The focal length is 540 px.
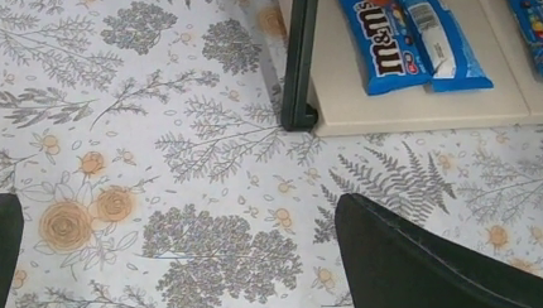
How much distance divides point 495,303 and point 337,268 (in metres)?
0.40

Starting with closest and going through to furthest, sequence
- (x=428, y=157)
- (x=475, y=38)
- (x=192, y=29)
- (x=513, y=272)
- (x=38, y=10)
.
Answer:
(x=513, y=272) → (x=38, y=10) → (x=192, y=29) → (x=428, y=157) → (x=475, y=38)

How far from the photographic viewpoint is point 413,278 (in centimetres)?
10.7

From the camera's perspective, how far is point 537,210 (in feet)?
1.86

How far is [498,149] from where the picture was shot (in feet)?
1.91

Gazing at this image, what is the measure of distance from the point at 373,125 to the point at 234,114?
0.13m

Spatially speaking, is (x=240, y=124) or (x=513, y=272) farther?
(x=240, y=124)

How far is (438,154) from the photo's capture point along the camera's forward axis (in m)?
0.55

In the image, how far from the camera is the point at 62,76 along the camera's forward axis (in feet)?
1.46

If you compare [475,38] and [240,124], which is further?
[475,38]

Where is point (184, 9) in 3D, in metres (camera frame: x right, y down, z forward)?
(-0.085, -0.141, 0.517)

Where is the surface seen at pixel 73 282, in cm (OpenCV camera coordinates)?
(-14.6, 9.5, 38.7)

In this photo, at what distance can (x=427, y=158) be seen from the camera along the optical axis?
546 millimetres

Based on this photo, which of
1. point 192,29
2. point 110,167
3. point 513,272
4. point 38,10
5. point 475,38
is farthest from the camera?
point 475,38

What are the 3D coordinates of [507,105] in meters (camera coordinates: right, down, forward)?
(0.228, -0.049, 0.571)

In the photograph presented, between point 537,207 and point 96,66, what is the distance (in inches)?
17.35

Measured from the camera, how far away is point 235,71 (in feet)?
1.67

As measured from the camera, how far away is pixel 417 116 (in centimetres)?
52.6

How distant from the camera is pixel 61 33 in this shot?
0.46 metres

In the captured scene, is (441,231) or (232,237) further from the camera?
(441,231)

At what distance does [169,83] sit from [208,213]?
0.405 feet

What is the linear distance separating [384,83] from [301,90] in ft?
0.27

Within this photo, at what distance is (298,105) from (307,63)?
0.120 feet
